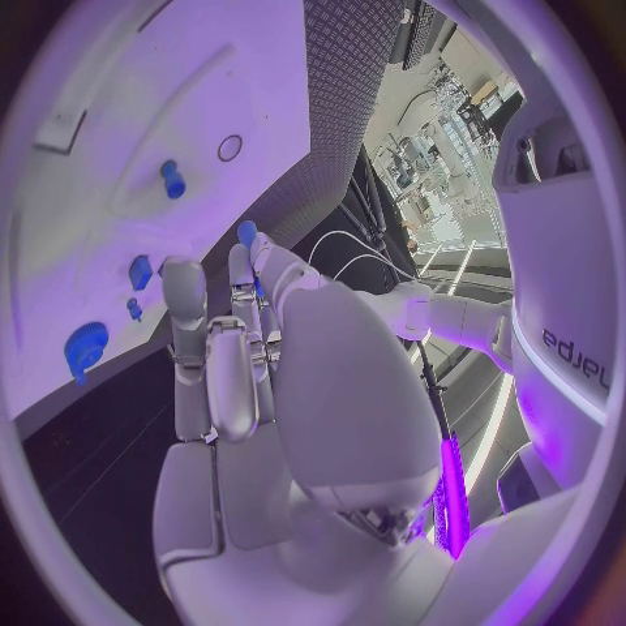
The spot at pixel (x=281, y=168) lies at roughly 7.8 inches from the camera.
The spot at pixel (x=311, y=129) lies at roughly 6.5 inches from the camera.
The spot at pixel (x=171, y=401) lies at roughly 25.7 inches from the camera.
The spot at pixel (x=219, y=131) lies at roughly 3.7 inches from the camera.
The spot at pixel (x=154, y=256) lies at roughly 5.3 inches from the camera.
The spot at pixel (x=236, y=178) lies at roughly 6.0 inches from the camera.
